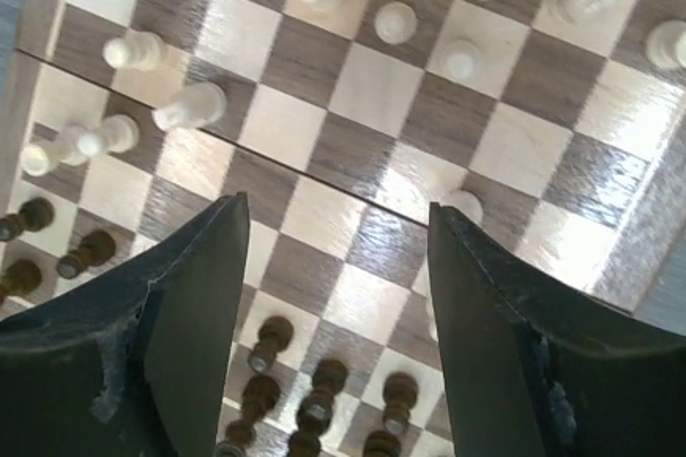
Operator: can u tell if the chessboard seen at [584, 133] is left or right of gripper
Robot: Right
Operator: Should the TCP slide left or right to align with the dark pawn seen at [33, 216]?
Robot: Left
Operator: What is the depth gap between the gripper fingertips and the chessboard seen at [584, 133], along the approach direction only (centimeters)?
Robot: 7.1 centimeters
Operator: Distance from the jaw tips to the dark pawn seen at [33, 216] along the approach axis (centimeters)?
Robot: 7.0 centimeters
